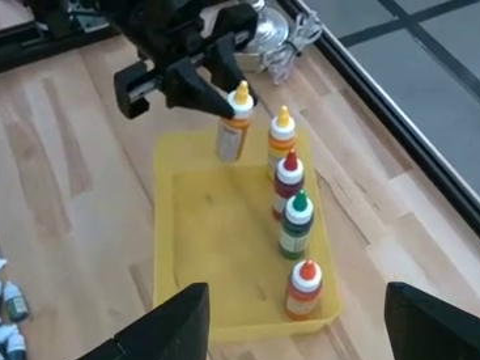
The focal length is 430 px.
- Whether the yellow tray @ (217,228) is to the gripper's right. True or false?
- false
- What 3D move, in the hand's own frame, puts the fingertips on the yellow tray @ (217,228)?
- 7.1 centimeters left, then 12.8 centimeters down, then 40.6 centimeters forward
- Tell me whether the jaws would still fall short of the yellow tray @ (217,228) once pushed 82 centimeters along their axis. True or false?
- false
